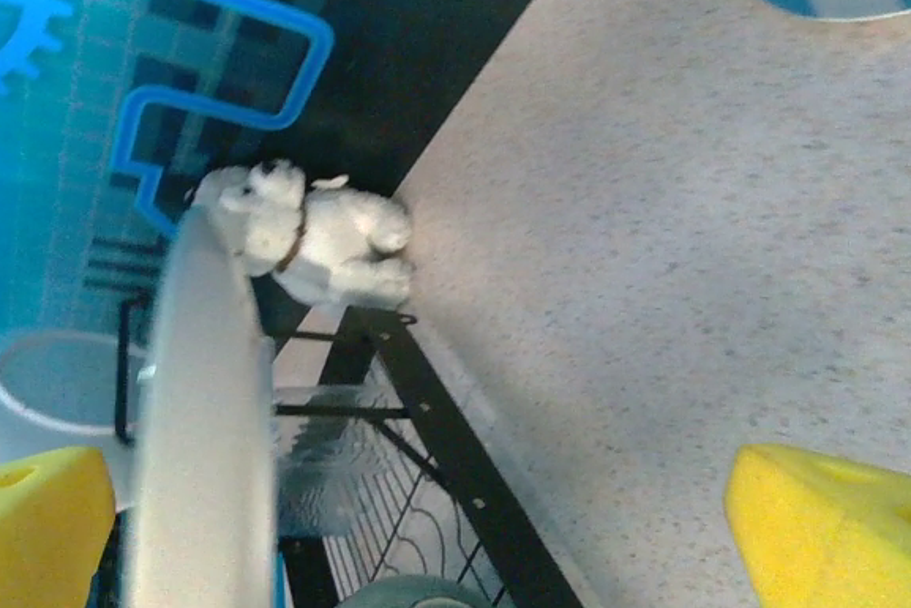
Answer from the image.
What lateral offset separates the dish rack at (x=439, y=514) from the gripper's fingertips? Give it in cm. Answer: 2.3 centimeters to the right, more or less.
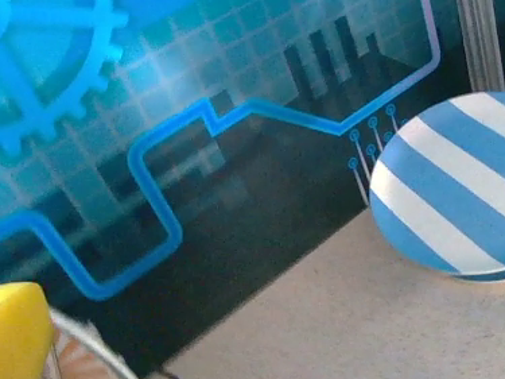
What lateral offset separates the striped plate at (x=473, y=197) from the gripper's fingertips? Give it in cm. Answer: 14.9 centimeters to the right, more or less.
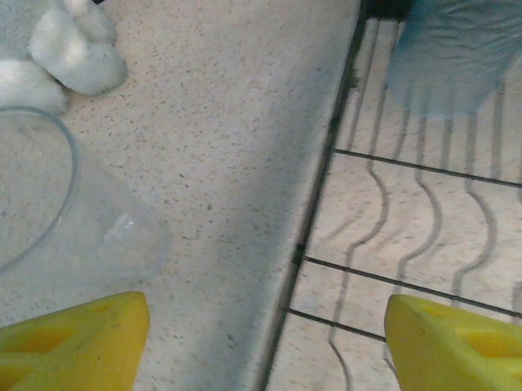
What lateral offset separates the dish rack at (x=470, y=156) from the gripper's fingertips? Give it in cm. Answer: 17.1 centimeters to the right, more or less.
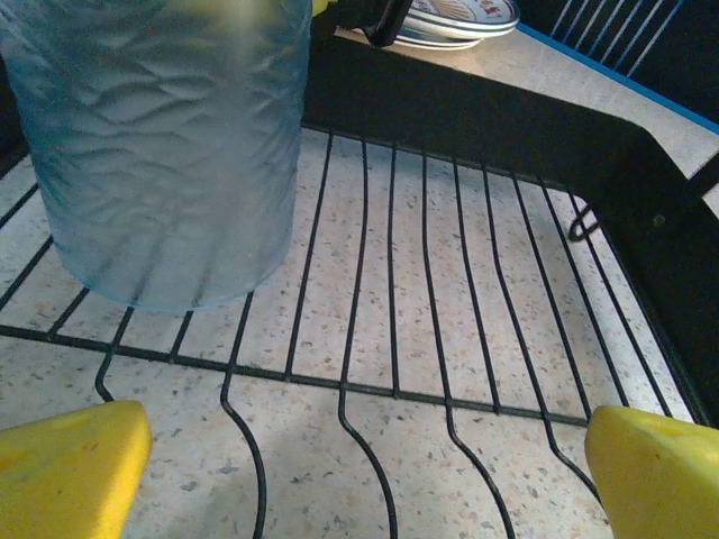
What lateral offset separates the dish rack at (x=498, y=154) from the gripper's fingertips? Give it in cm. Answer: 8.4 centimeters to the right, more or less.
